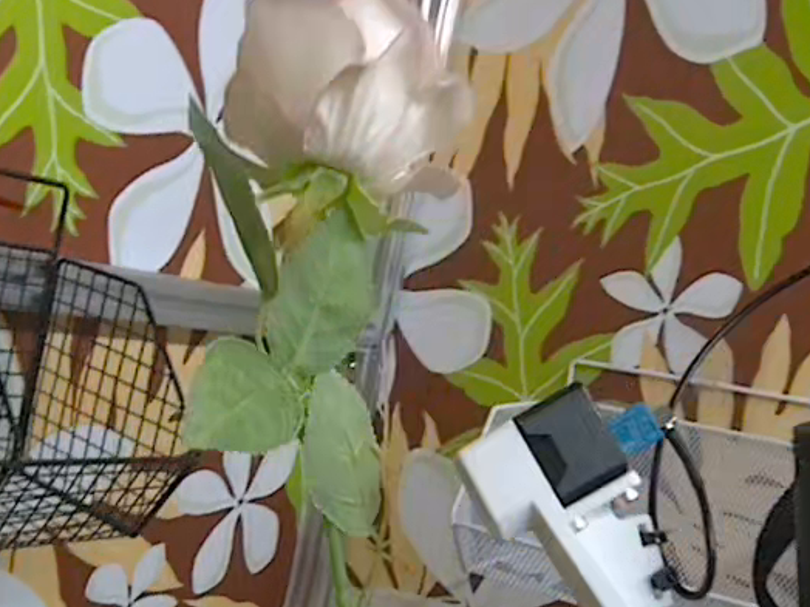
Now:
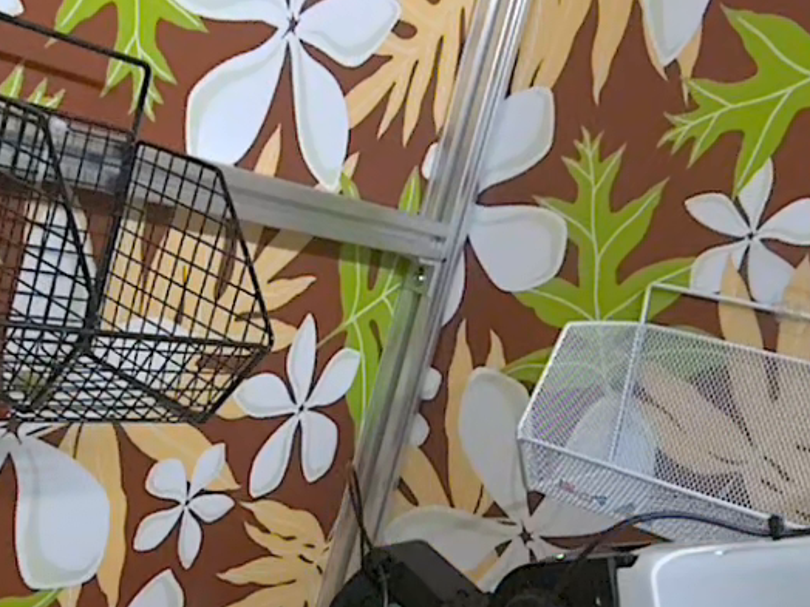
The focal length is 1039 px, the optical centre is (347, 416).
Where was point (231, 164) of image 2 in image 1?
[155, 272]
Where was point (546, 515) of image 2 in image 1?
[487, 593]
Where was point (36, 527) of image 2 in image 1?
out of view
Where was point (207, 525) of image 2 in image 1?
out of view
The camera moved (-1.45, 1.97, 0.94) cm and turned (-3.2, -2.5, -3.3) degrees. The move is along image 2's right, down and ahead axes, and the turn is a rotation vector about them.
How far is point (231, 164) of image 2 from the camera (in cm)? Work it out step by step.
In image 1: (155, 272)
Lens distortion: small, but non-square pixels can throw off triangulation
Depth ≈ 71.3 cm
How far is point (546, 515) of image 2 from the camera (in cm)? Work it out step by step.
In image 1: (487, 593)
Lens distortion: small, but non-square pixels can throw off triangulation
Depth ≈ 85.6 cm
